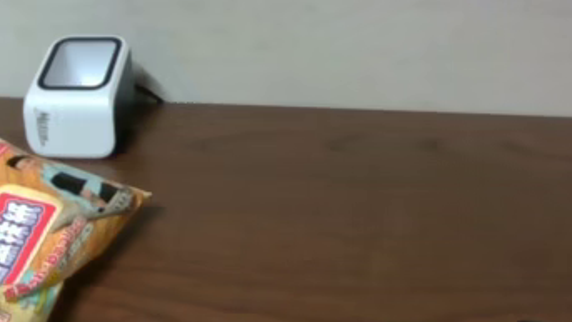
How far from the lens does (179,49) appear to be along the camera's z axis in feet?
1.94

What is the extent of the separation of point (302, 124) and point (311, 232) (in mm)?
191

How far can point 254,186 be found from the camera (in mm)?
465

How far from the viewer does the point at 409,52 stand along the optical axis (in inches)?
22.70

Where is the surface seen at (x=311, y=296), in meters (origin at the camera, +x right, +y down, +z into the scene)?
(0.015, 0.087, 0.348)

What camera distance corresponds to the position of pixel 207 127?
0.56 meters

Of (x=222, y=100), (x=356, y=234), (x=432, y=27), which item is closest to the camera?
(x=356, y=234)

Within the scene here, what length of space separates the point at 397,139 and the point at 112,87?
27.7 centimetres

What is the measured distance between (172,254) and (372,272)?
140 millimetres

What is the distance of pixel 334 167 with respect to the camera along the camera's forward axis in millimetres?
494

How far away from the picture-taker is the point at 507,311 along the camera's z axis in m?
0.34

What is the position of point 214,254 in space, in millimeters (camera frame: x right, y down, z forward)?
(-52, 67, 382)

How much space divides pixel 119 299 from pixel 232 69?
32.7 centimetres

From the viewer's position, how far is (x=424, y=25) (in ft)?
1.84

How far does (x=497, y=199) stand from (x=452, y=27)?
19.4cm

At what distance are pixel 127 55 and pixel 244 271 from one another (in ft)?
0.89

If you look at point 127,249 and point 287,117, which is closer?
point 127,249

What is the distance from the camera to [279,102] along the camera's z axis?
2.012 feet

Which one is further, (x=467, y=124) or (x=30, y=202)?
(x=467, y=124)

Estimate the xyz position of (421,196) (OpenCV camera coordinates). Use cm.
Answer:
(10.8, 2.9, 45.7)

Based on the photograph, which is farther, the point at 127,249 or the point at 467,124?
the point at 467,124

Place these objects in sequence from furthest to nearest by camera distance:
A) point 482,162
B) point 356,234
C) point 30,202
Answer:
1. point 482,162
2. point 356,234
3. point 30,202

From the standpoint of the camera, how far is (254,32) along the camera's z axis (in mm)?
577
